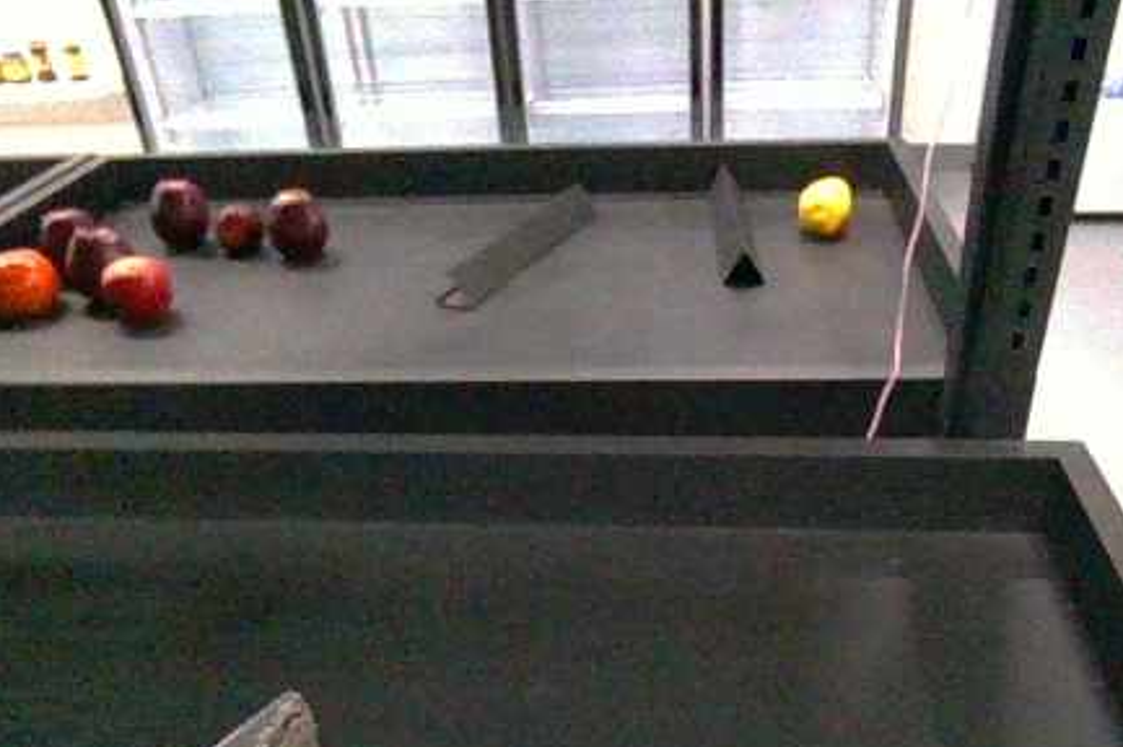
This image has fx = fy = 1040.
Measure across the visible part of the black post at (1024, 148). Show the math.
Actual span ≈ 6.8 cm
Edge pixels: (981, 139), (1082, 162)
Span in the image = √((1082 - 981)² + (162 - 139)²) = 104 px
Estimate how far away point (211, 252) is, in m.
1.379
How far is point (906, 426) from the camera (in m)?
0.882
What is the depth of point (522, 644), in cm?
71.6
